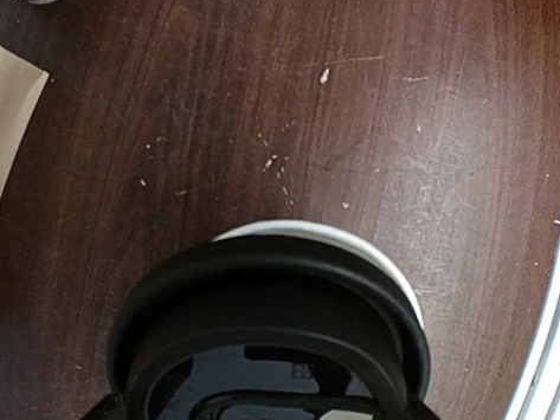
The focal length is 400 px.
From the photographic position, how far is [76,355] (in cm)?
22.8

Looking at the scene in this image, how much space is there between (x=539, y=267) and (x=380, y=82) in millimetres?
162

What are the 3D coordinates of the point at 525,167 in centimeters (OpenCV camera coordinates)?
(16.1, -2.8, 22.7)

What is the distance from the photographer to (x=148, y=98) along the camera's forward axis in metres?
0.225

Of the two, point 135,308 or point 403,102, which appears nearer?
point 135,308

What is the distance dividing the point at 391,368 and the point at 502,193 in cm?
19.6

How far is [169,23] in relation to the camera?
0.224 meters

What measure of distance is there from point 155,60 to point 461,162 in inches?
7.76

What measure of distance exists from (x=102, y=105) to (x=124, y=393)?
0.194m

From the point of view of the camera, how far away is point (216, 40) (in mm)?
225

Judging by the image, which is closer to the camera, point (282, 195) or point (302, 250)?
point (302, 250)

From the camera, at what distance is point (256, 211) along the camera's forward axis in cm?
22.7

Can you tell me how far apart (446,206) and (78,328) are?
24.4cm

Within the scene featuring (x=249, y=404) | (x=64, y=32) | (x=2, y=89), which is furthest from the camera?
(x=64, y=32)

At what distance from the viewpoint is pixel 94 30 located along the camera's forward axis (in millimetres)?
224

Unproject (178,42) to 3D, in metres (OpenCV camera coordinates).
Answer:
(-0.062, -0.104, 0.224)

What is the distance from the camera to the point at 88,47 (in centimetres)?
22.4

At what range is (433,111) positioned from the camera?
22.6 centimetres

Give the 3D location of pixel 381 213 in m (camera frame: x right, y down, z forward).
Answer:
(0.059, 0.002, 0.227)

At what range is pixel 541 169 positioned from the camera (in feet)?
0.744

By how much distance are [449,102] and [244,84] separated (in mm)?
126

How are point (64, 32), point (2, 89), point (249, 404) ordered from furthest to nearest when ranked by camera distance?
point (64, 32) → point (2, 89) → point (249, 404)

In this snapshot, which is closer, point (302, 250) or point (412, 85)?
point (302, 250)
